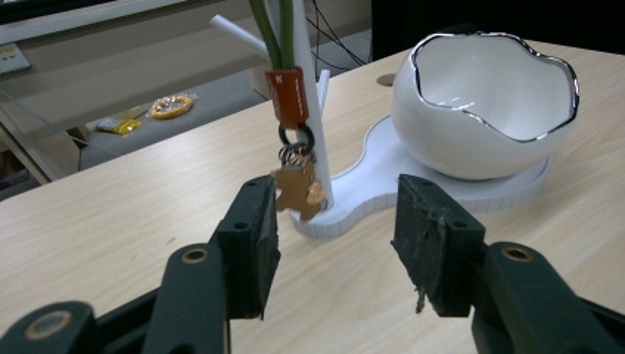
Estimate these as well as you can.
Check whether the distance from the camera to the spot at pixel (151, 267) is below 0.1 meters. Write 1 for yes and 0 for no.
0
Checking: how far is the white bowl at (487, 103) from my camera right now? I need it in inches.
11.5 inches
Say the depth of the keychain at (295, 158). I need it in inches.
8.6 inches
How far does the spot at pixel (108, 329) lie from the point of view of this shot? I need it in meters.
0.060 meters
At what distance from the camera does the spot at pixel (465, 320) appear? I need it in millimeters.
194 millimeters
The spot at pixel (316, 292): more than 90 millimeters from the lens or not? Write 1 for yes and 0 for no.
1
